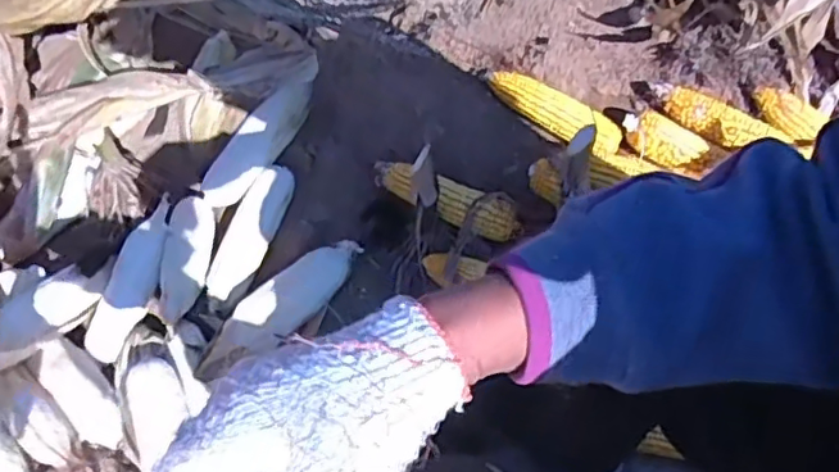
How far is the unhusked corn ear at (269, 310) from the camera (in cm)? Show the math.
Endpoints: (195, 374), (361, 247)
True size ≈ 24.1 cm
Apparent size = √((361 − 195)² + (374 − 247)²) = 209 px
Focal length ≈ 720 px
Depth = focal length × true size ÷ apparent size = 720 × 24.1 ÷ 209 = 83.0 cm
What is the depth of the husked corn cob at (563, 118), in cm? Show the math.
Endpoints: (486, 77), (618, 147)
True size ≈ 19.1 cm
Apparent size = √((618 − 486)² + (147 − 77)²) = 149 px
Depth = focal length × true size ÷ apparent size = 720 × 19.1 ÷ 149 = 92.3 cm
